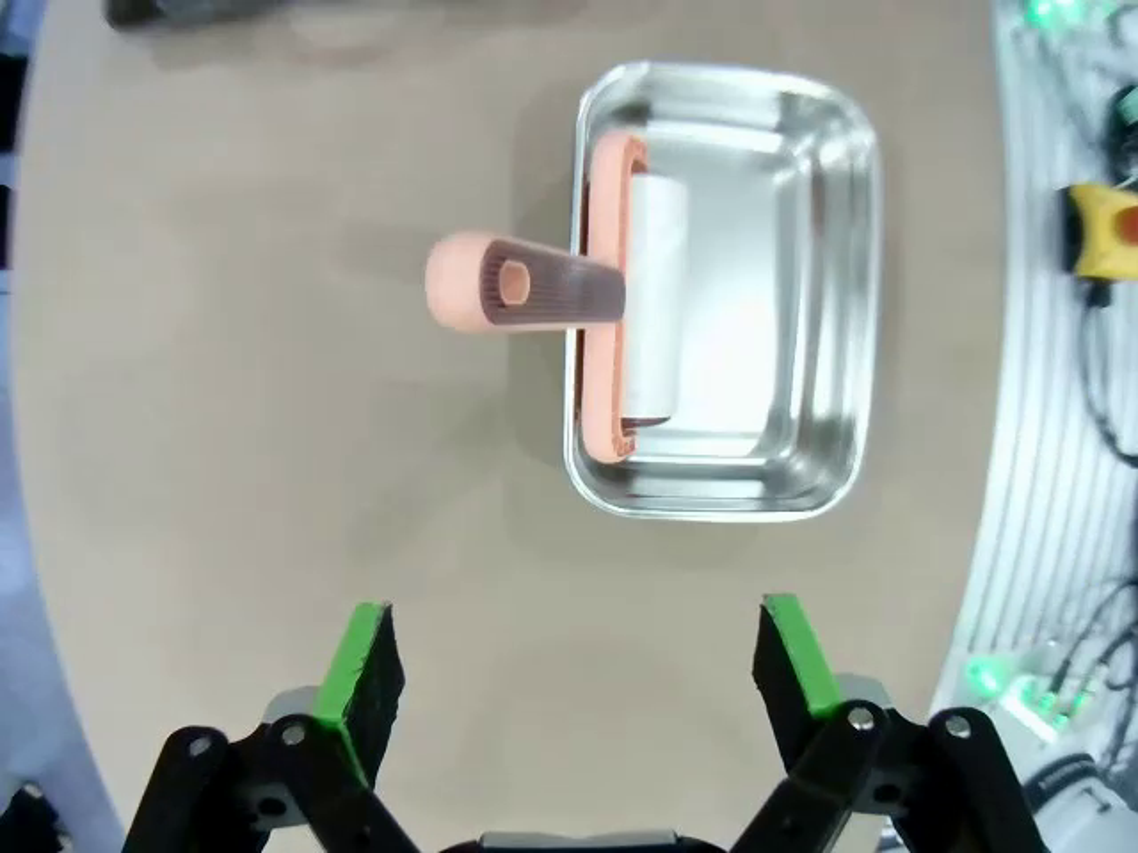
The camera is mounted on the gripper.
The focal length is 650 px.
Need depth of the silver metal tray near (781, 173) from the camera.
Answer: Approximately 28.6 centimeters.
